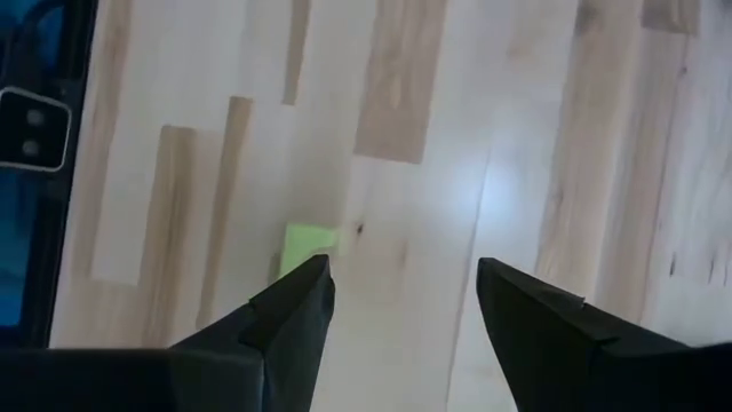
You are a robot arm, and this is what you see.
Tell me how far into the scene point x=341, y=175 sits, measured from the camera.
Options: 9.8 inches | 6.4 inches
9.8 inches
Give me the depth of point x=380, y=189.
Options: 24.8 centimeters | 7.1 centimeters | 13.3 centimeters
24.8 centimeters
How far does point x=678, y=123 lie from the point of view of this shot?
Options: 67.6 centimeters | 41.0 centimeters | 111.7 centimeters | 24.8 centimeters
24.8 centimeters
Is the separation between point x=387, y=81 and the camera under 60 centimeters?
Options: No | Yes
Yes
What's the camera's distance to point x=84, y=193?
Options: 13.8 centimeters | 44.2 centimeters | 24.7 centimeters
24.7 centimeters
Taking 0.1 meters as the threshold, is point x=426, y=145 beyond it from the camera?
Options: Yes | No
Yes
